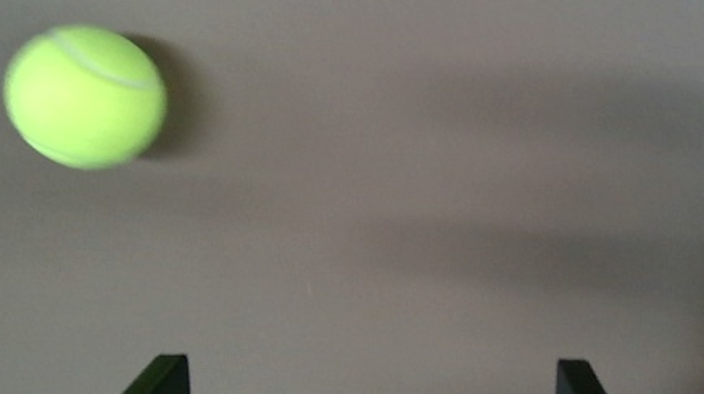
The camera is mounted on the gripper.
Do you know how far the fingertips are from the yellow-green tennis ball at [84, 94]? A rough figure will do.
Looks like 8 inches.

